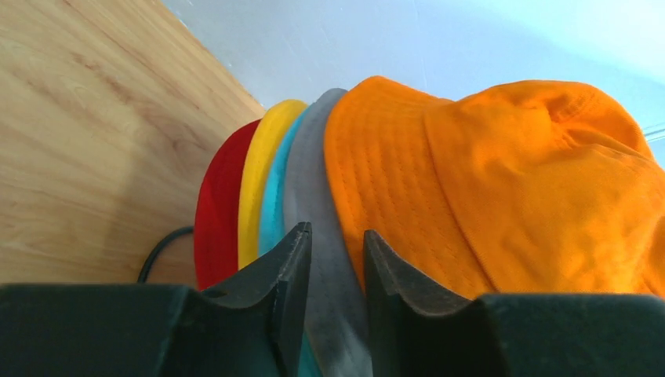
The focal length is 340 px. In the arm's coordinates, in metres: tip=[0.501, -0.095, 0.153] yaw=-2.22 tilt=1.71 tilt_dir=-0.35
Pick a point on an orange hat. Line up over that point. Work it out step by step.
Orange hat: at (504, 181)
Spot straight below the gripper: (336, 234)
Gap right in the image ≈ 0.010 m
Gap up in the image ≈ 0.010 m
Image right, in the arm's axes = (cos(yaw), sin(yaw)) = (cos(-2.22), sin(-2.22)) = (-0.605, -0.797)
Image up, in the arm's axes = (-sin(yaw), cos(yaw)) = (0.797, -0.605)
Move = gap right × image right + gap up × image up = 0.010 × (-0.605, -0.797) + 0.010 × (0.797, -0.605) = (0.002, -0.014) m
Goal = tip + move = (0.501, -0.095) + (0.002, -0.014) = (0.503, -0.109) m
Distance to move = √(0.002² + (-0.014)²) = 0.014 m
Lined up before moving (within 0.02 m)? 0.014 < 0.02, so yes
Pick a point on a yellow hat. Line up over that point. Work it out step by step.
Yellow hat: at (277, 119)
Spot straight below the gripper: (336, 234)
Gap right in the image ≈ -0.041 m
Gap up in the image ≈ 0.066 m
Image right, in the arm's axes = (cos(yaw), sin(yaw)) = (cos(-2.22), sin(-2.22)) = (-0.605, -0.797)
Image up, in the arm's axes = (-sin(yaw), cos(yaw)) = (0.797, -0.605)
Move = gap right × image right + gap up × image up = -0.041 × (-0.605, -0.797) + 0.066 × (0.797, -0.605) = (0.077, -0.007) m
Goal = tip + move = (0.501, -0.095) + (0.077, -0.007) = (0.578, -0.102) m
Distance to move = √(0.077² + (-0.007)²) = 0.077 m
Lined up before moving (within 0.02 m)? 0.077 ≥ 0.02, so no
